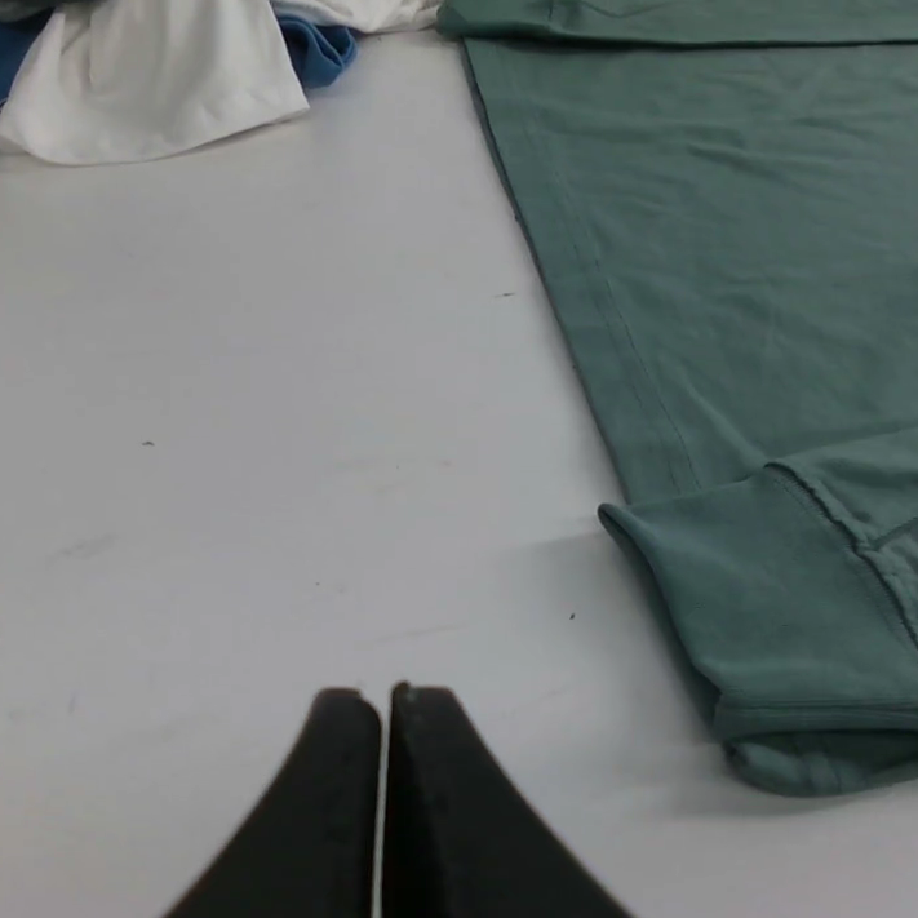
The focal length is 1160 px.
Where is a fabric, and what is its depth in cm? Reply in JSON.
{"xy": [155, 75], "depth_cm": 56.1}
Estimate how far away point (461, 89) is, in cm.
58.1
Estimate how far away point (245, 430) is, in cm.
38.0
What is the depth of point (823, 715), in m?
0.267
